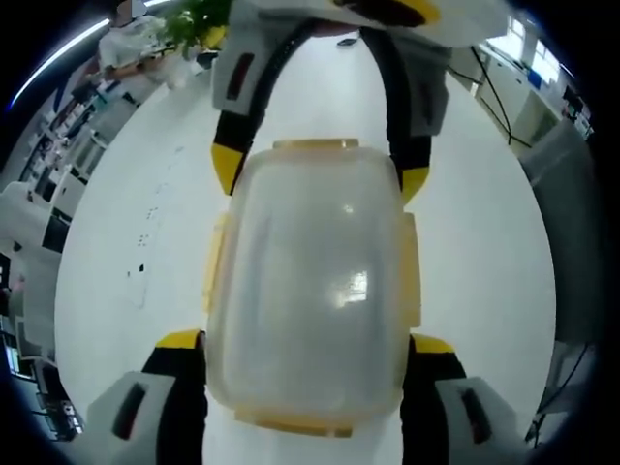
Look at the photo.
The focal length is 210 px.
Question: How much farther than pixel (415, 116) is pixel (198, 108) from the camera?
A: 120 mm B: 56 mm C: 257 mm
Answer: C

Question: How far is it from pixel (415, 116) over to pixel (180, 208)?
A: 266 mm B: 1552 mm C: 862 mm D: 478 mm
Answer: A

Question: Depth reading at pixel (180, 208)?
A: 140 mm B: 227 mm C: 369 mm D: 598 mm
Answer: B

Question: What's the extra depth of pixel (465, 250) beyond pixel (220, 321)?
A: 57 mm B: 29 mm
Answer: B

Question: How far from the camera would you say pixel (428, 98) is?
A: 8 mm B: 17 mm C: 72 mm D: 35 mm
Answer: C

